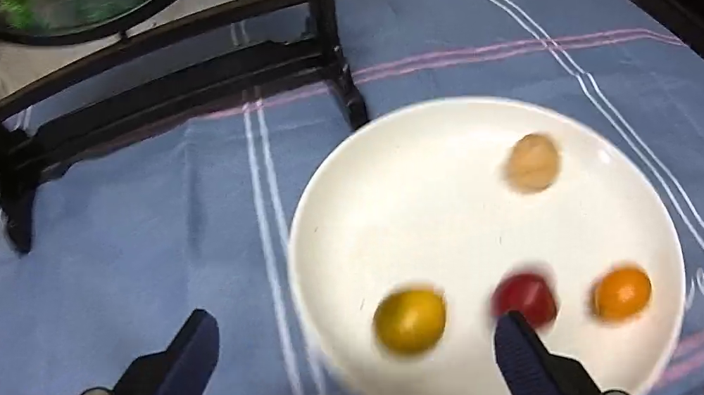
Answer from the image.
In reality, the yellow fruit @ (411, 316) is 37 mm wide.
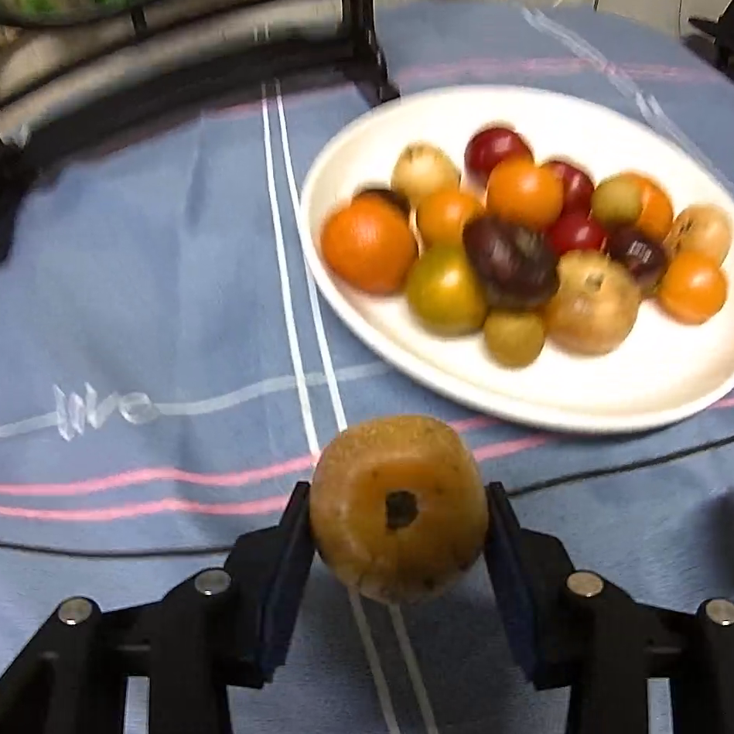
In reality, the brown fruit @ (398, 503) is 41 mm wide.
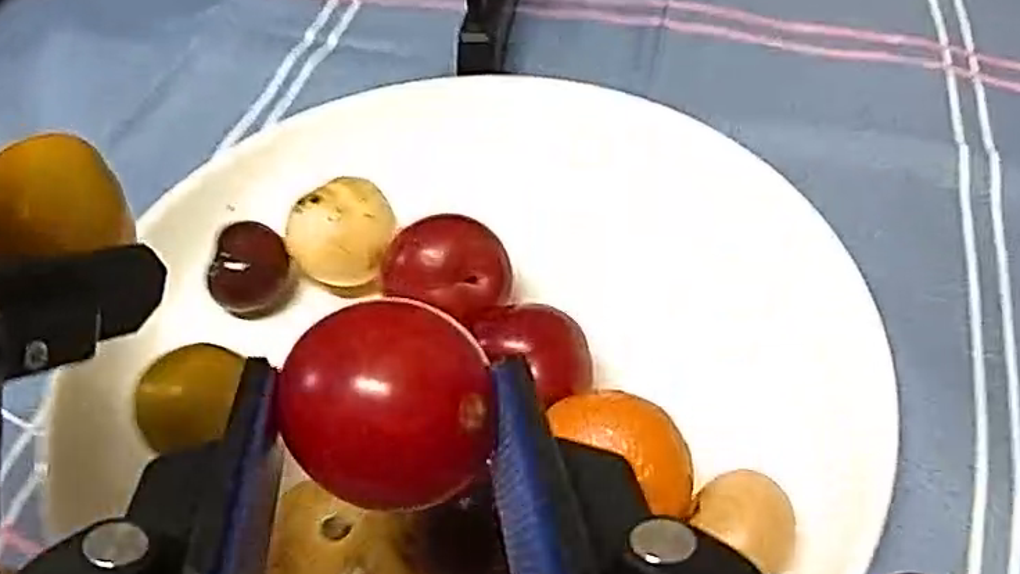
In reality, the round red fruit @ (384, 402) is 29 mm wide.
